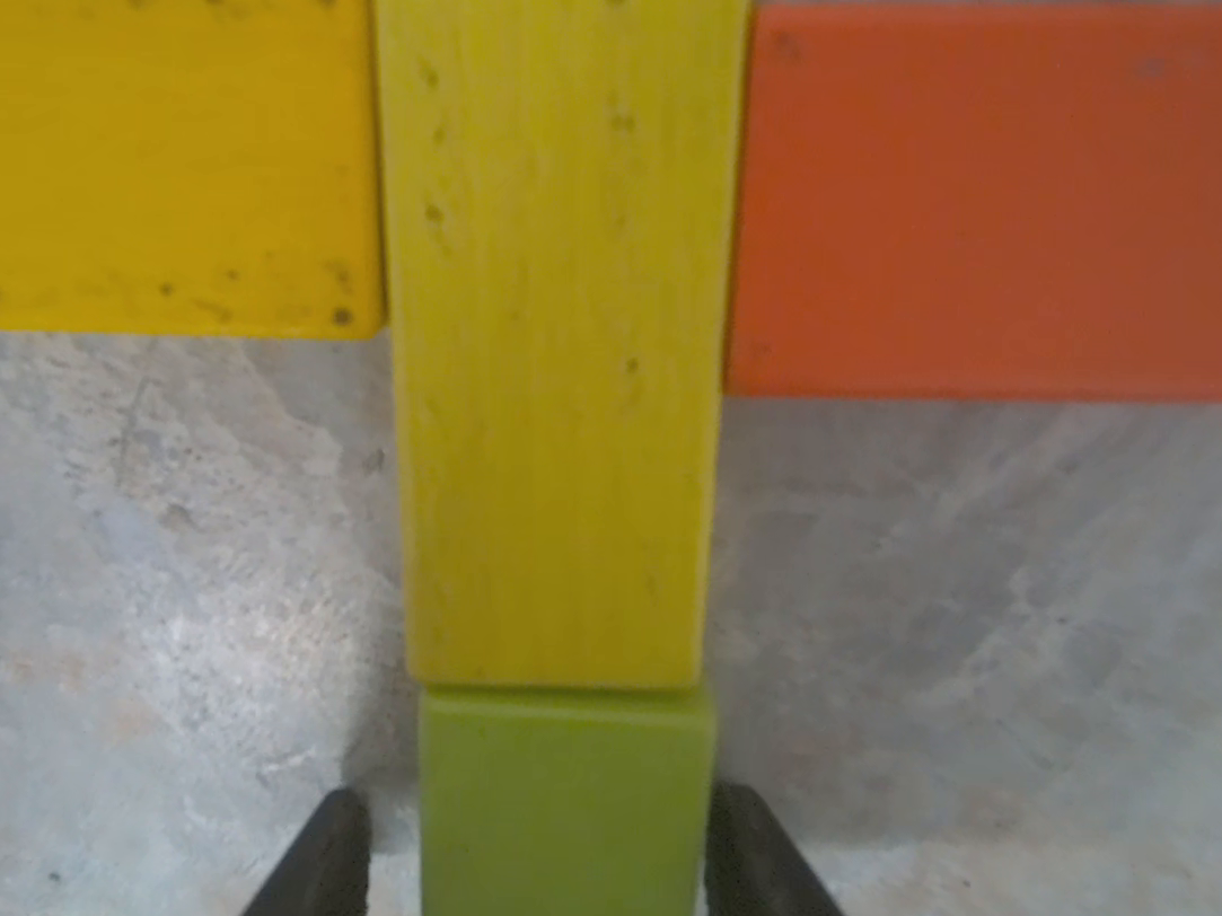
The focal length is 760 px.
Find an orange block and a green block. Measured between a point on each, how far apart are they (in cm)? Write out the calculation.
Orange block: pixel (1061, 199), depth: about 6.1 cm
Green block: pixel (564, 782), depth: about 7.7 cm
Offset across the image: about 6.5 cm
Depth offset = 7.7 - 6.1 = 1.6 cm
Total distance = sqrt(offset across the image^2 + depth offset^2) = sqrt(6.5^2 + 1.6^2) = 6.7 cm
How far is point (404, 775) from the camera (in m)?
0.097
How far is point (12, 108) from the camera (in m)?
0.063
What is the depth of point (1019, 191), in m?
0.061
